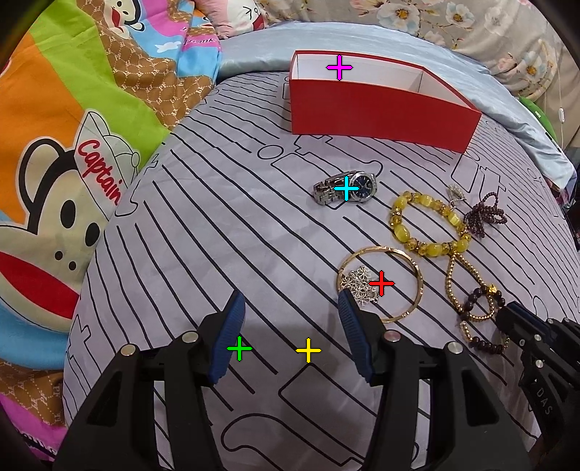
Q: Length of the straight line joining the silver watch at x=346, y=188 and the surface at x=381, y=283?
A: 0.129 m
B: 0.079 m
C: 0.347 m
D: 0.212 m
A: B
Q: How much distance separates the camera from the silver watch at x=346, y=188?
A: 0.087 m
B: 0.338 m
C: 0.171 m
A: C
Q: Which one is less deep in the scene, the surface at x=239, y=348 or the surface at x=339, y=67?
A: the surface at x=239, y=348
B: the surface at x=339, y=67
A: A
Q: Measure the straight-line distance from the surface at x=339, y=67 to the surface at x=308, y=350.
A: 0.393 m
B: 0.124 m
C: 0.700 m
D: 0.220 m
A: A
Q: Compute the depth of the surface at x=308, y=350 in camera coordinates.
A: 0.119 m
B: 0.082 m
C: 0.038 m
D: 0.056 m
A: A
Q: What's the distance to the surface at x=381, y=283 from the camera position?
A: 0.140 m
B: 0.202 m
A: A
